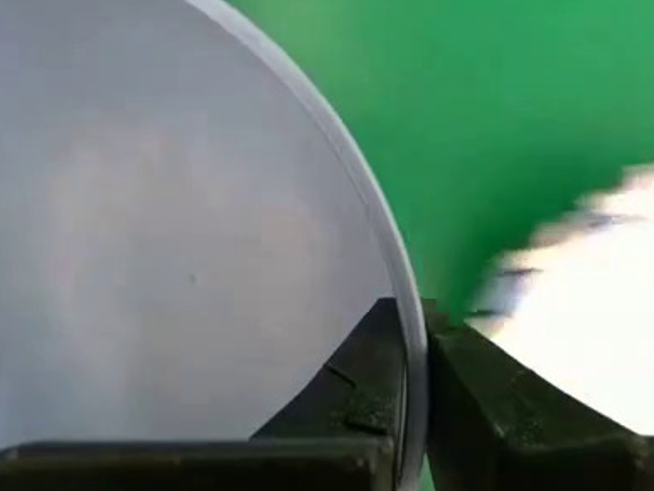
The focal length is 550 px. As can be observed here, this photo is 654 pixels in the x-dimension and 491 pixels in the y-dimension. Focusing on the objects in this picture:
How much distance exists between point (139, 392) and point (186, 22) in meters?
0.087

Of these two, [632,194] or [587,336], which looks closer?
[632,194]

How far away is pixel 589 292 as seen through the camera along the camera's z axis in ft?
0.698

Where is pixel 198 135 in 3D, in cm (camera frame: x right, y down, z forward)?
(-2.6, -2.3, 11.5)

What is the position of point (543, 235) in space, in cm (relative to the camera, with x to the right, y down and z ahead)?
(7.3, -0.3, 17.9)

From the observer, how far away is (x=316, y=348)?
123 millimetres

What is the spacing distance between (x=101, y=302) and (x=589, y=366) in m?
0.184

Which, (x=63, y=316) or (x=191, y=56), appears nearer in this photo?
(x=191, y=56)

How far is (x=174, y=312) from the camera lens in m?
0.133

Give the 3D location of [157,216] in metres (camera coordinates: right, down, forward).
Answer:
(-0.038, -0.007, 0.127)

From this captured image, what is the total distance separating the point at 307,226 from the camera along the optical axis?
0.380 ft

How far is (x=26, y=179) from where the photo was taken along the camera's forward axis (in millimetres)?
128

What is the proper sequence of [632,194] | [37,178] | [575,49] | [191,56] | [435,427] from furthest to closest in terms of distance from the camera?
1. [575,49]
2. [632,194]
3. [37,178]
4. [191,56]
5. [435,427]

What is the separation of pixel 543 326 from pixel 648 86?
0.342 feet

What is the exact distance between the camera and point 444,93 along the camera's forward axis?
0.693 feet

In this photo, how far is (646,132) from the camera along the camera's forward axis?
210mm

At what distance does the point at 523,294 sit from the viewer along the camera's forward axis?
0.601ft

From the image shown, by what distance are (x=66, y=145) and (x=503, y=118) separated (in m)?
0.157

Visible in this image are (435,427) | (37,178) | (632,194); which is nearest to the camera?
(435,427)

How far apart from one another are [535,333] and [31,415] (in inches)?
6.81

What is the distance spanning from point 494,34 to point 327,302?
5.73 inches

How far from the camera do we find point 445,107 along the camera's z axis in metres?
0.212

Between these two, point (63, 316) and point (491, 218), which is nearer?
point (63, 316)
